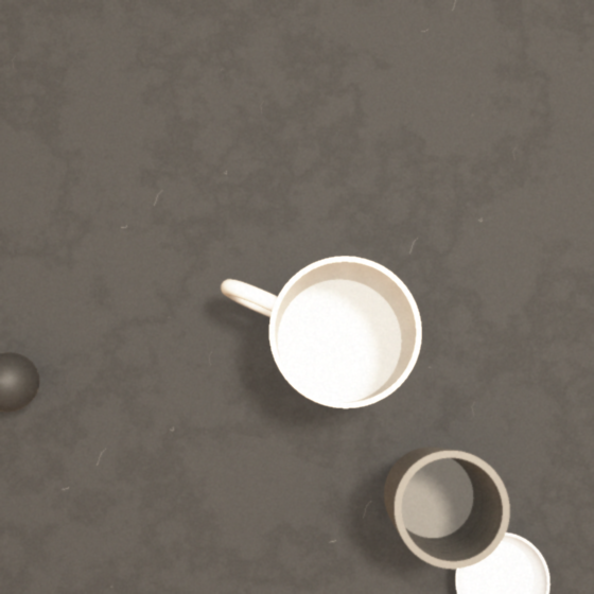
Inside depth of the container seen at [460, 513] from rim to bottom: 2.9 inches
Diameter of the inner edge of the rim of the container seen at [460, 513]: 2.3 inches
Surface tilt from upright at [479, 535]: 1 deg
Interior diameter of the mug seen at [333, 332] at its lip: 3.4 inches
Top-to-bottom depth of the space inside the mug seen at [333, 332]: 2.8 inches
